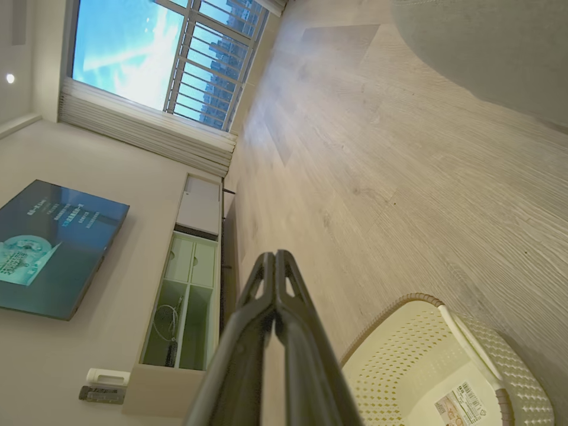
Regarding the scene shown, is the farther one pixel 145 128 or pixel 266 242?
pixel 145 128

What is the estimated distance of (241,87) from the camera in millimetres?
3866

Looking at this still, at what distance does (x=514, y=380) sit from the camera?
14.33 inches

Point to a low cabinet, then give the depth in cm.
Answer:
(185, 289), 166.8 cm

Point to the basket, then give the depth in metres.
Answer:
[516,379], 0.369 metres

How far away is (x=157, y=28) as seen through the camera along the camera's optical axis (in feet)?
11.991

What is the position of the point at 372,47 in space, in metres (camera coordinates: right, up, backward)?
(0.340, 0.636, -1.139)

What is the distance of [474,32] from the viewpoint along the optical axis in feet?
0.915

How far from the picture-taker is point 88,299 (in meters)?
1.678

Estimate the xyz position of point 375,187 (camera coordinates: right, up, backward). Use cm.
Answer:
(27.1, 7.5, -88.8)

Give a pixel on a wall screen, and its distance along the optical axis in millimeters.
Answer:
(24, 249), 1695 millimeters

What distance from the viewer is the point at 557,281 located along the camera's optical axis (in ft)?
1.393

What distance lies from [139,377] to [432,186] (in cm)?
127.6

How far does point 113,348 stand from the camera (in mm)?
1505

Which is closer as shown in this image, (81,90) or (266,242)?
(266,242)

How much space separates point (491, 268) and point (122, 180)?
10.483 feet

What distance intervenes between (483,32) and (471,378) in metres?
0.502

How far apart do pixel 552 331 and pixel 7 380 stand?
1879 millimetres

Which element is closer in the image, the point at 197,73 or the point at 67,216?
the point at 67,216

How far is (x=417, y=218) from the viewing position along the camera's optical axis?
0.705m
